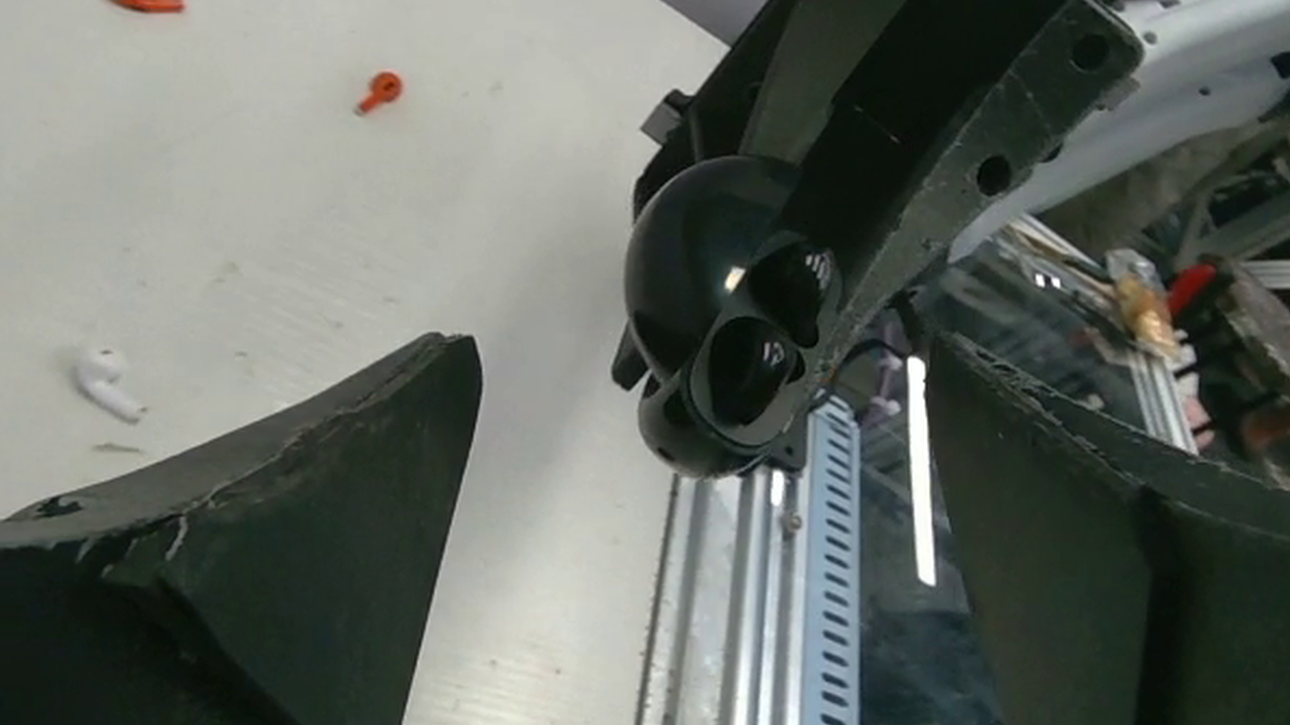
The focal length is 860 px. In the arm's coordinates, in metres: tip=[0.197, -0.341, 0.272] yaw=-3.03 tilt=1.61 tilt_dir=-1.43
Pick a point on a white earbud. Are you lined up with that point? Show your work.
White earbud: at (98, 367)
Where the gripper would land if lowered vertically: (696, 350)
Error right in the picture ~ -0.110 m
Error up in the picture ~ 0.089 m
Picture right, in the arm's axes = (cos(yaw), sin(yaw)) = (cos(-3.03), sin(-3.03)) = (-0.994, -0.111)
Picture up, in the arm's axes = (-sin(yaw), cos(yaw)) = (0.111, -0.994)
Move = error right * picture right + error up * picture up = -0.110 * (-0.994, -0.111) + 0.089 * (0.111, -0.994) = (0.119, -0.076) m
New position = tip + move = (0.197, -0.341) + (0.119, -0.076) = (0.316, -0.417) m
Distance to move = sqrt(0.119**2 + (-0.076)**2) = 0.141 m
Lined up (within 0.02 m)? 0.141 >= 0.02, so no
